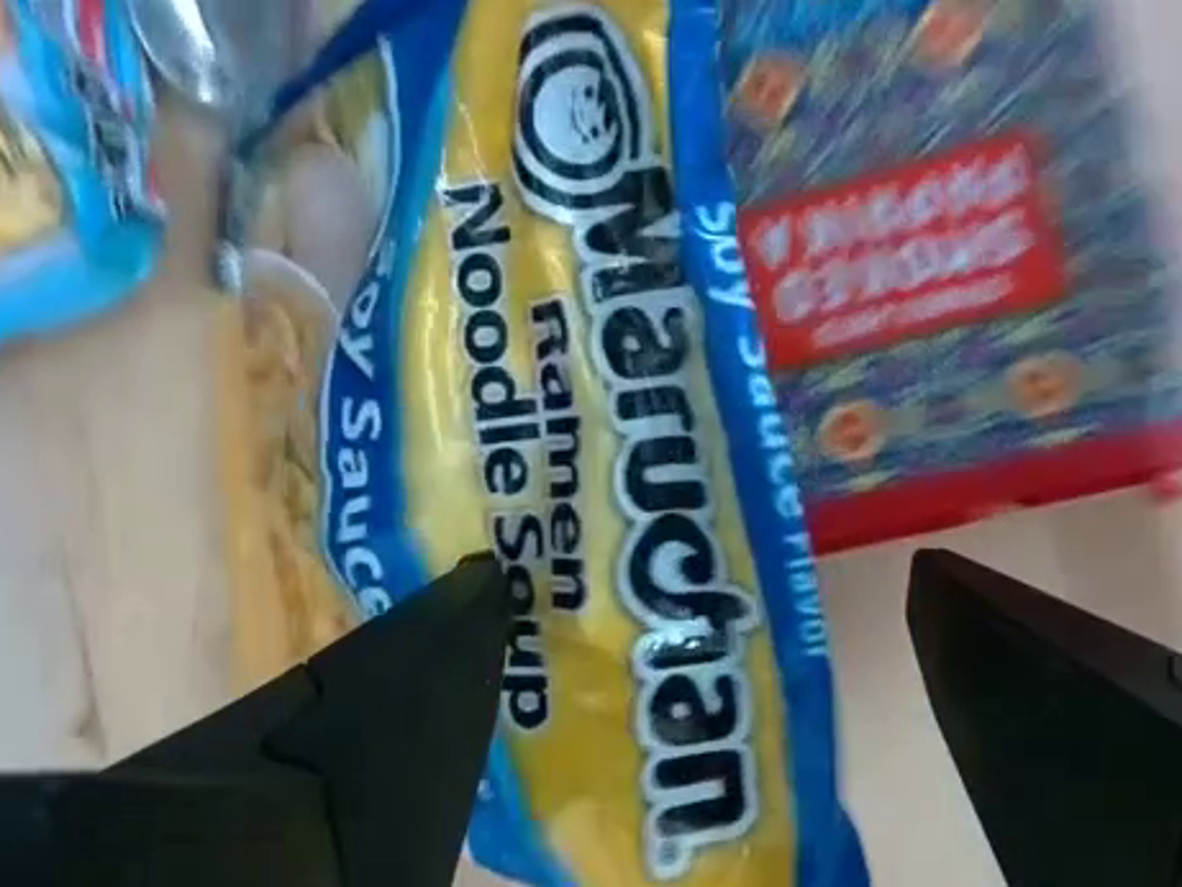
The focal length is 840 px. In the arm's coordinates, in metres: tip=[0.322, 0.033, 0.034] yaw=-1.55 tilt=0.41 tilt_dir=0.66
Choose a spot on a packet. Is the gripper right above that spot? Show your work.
Packet: at (555, 431)
Going straight down, the gripper lands at: (730, 598)
Error right in the image ≈ -0.019 m
Error up in the image ≈ 0.022 m
Image right, in the arm's axes = (cos(yaw), sin(yaw)) = (cos(-1.55), sin(-1.55)) = (0.021, -1.000)
Image up, in the arm's axes = (-sin(yaw), cos(yaw)) = (1.000, 0.021)
Move = error right × image right + error up × image up = -0.019 × (0.021, -1.000) + 0.022 × (1.000, 0.021) = (0.022, 0.019) m
New position = tip + move = (0.322, 0.033) + (0.022, 0.019) = (0.344, 0.052) m
Distance to move = √(0.022² + 0.019²) = 0.029 m
Lined up (within 0.02 m)? 0.029 ≥ 0.02, so no
